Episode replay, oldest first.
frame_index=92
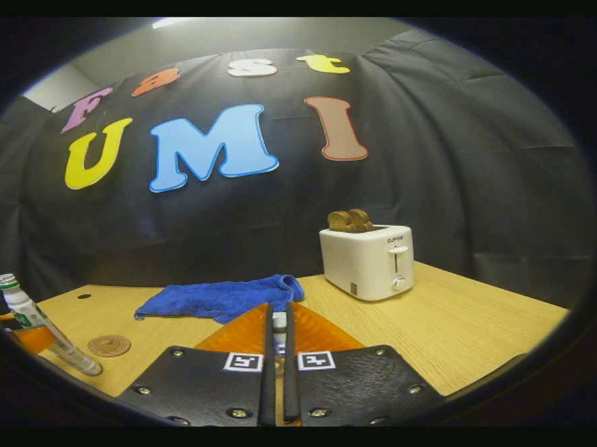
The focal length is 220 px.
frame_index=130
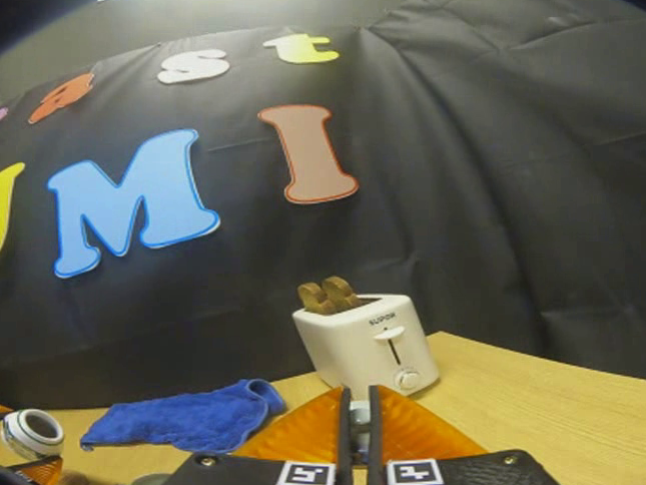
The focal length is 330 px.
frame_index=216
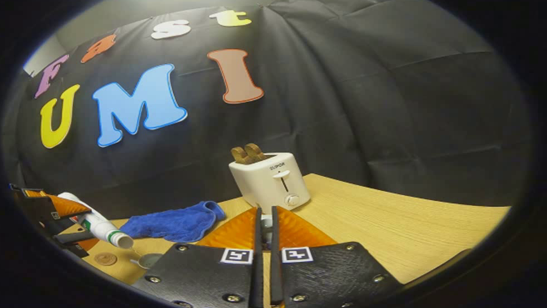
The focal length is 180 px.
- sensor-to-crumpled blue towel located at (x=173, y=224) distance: 42.5 centimetres
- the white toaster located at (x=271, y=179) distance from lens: 35.7 centimetres
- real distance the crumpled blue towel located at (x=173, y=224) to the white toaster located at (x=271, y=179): 33.1 centimetres
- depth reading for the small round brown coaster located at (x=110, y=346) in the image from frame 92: 19.7 centimetres
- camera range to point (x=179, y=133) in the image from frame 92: 52.3 centimetres
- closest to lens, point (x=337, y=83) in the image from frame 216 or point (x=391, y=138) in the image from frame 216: Point (x=391, y=138) in the image from frame 216
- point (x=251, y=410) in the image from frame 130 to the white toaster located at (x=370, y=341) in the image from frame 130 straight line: 25.3 centimetres
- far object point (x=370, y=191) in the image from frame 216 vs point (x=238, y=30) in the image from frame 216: Point (x=238, y=30) in the image from frame 216
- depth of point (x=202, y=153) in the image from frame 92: 53.2 centimetres
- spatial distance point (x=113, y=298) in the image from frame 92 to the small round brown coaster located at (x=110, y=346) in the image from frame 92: 35.5 centimetres
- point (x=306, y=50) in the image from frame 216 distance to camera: 52.7 centimetres
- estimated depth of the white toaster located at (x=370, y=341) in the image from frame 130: 33.5 centimetres
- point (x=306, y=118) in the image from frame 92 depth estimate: 55.0 centimetres
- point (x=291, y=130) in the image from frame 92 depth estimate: 54.6 centimetres
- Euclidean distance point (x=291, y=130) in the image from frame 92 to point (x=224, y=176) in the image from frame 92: 23.0 centimetres
